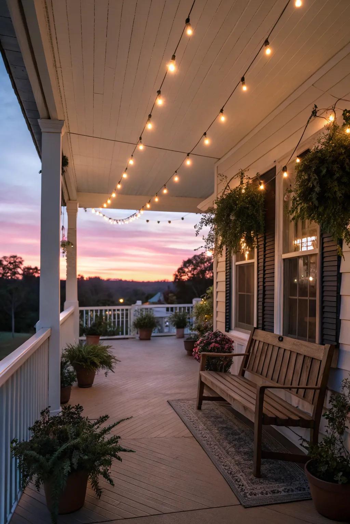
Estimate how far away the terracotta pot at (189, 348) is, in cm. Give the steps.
Endpoints: (189, 338), (189, 356)
Actual span ≈ 34.5 cm
Span in pixels = 356 − 338 = 18 px
Focal length ≈ 360 px
Distance from the camera = focal length × actual span ÷ span in pixels = 360 × 34.5 ÷ 18 = 690.0 cm
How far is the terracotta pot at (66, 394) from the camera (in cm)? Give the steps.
Endpoints: (65, 386), (65, 404)
Actual span ≈ 20.0 cm
Span in pixels = 404 − 386 = 18 px
Distance from the camera = focal length × actual span ÷ span in pixels = 360 × 20.0 ÷ 18 = 400.0 cm
